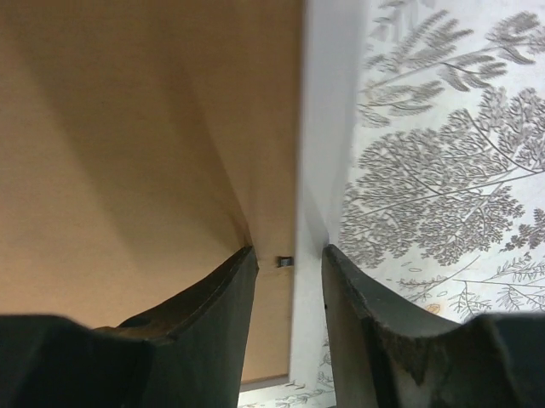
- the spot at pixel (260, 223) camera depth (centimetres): 14.5
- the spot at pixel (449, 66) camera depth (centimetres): 13.6
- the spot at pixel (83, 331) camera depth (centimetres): 3.7
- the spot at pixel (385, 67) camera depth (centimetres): 13.2
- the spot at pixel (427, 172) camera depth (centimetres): 16.6
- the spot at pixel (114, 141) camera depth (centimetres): 11.0
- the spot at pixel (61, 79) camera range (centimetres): 9.7
